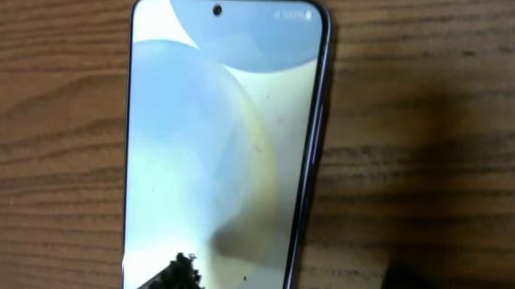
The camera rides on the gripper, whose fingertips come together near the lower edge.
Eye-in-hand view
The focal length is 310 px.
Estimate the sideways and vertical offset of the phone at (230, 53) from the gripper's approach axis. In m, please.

You'd move 0.02m left and 0.06m up.

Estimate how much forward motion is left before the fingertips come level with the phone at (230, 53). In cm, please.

That'd be 3cm.

